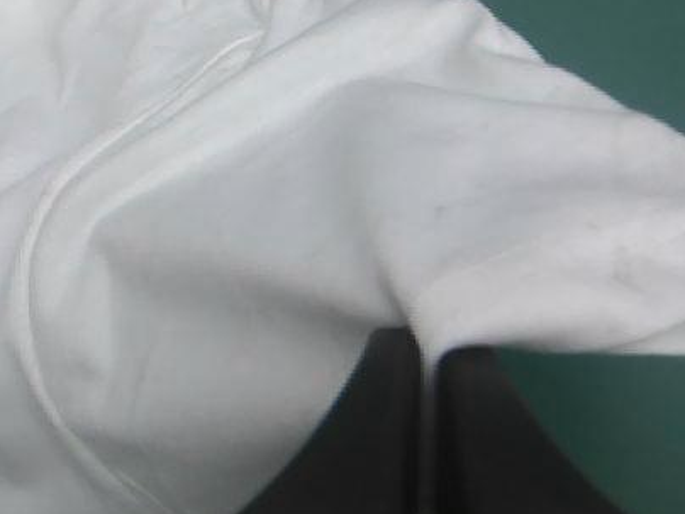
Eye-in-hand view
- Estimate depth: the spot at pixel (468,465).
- 85 millimeters
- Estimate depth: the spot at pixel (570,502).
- 78 millimeters
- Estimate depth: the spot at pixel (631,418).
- 299 millimeters
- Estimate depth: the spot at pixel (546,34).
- 298 millimeters
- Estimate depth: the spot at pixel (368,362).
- 108 millimeters
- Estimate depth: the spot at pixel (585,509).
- 77 millimeters
